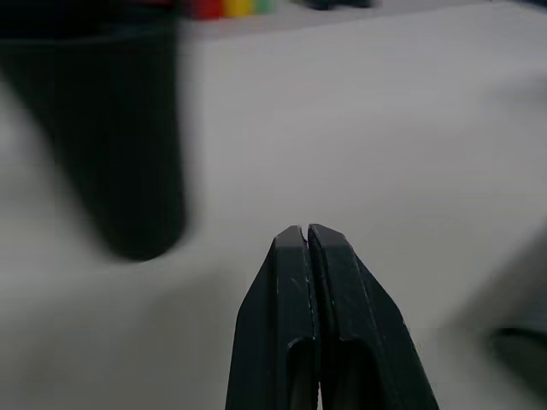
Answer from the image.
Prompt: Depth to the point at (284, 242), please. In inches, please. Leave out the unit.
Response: 3.2

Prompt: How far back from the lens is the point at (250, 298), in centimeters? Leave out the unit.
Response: 6.9

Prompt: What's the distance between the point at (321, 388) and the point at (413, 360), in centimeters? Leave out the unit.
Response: 1.9

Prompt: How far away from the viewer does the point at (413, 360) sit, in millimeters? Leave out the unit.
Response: 57

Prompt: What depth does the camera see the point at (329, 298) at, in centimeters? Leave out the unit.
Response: 6.5

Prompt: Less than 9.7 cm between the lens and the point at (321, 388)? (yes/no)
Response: yes

